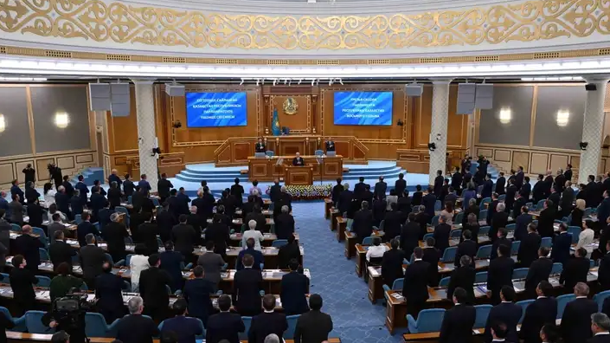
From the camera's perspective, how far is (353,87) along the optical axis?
24.1 m

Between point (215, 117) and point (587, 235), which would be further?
point (215, 117)

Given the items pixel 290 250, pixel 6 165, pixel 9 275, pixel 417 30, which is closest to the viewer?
pixel 9 275

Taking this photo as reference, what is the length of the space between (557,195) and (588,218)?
3.11 feet

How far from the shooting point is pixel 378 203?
12.6m

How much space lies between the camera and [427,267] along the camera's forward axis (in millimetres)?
7309

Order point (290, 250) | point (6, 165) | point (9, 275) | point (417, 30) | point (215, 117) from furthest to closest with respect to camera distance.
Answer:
point (215, 117), point (6, 165), point (417, 30), point (290, 250), point (9, 275)

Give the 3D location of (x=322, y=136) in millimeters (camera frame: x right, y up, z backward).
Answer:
(841, 1696, -23604)

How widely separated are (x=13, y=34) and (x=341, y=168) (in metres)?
13.1

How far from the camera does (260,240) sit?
9423mm

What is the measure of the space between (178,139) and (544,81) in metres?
17.0

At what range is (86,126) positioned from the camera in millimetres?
22215

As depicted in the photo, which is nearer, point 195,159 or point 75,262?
point 75,262

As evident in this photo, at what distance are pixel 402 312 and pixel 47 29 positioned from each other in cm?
1045

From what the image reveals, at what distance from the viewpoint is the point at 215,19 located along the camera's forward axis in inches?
604

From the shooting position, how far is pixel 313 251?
12.7m

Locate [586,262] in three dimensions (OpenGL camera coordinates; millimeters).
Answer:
(4317, -1388, -7455)

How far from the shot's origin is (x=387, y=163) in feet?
77.1

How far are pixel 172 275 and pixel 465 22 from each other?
11.5 m

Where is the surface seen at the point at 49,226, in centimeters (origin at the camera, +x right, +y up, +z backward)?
(-520, -112, -993)

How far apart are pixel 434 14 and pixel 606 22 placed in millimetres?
4926

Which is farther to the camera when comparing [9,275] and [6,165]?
[6,165]

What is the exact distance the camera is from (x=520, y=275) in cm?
813
